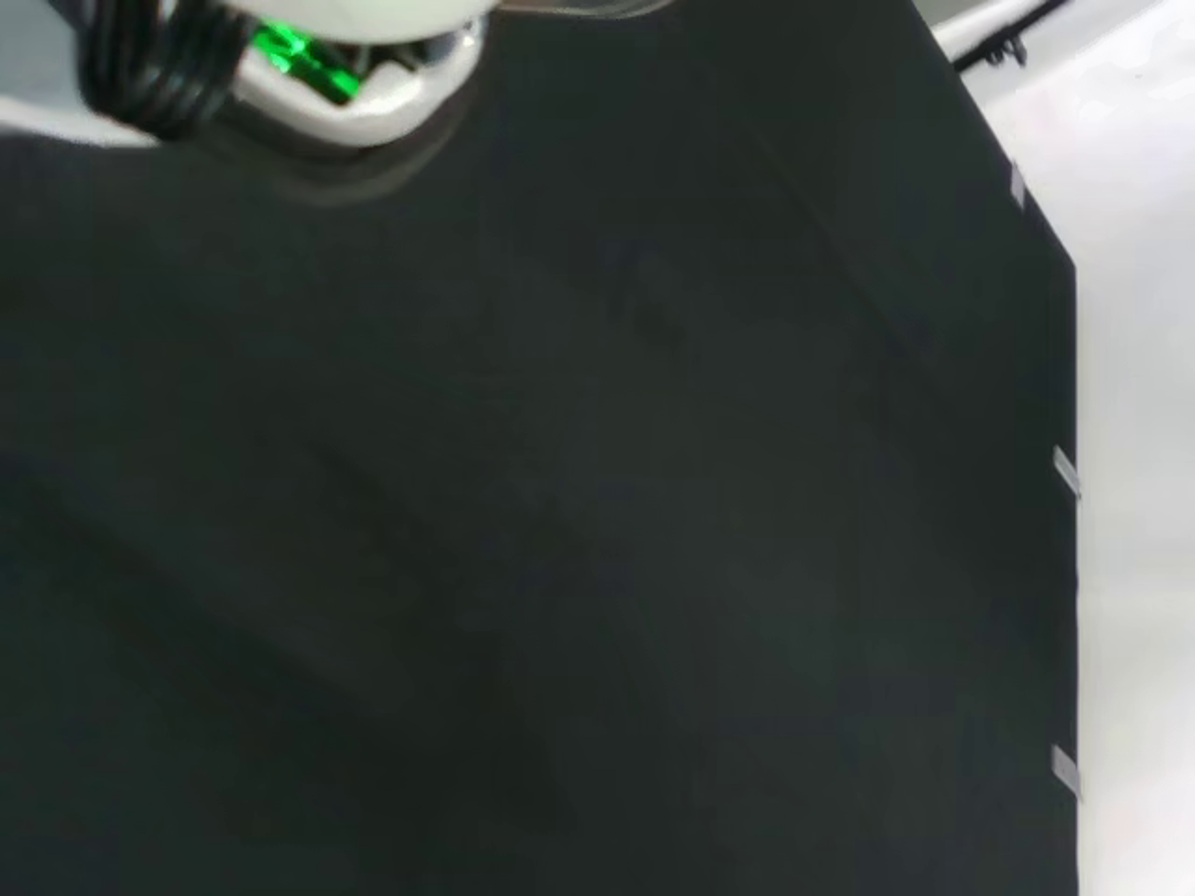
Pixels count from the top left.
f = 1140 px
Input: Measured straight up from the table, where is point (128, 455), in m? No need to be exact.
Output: 0.00
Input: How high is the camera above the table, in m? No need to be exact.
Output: 0.31
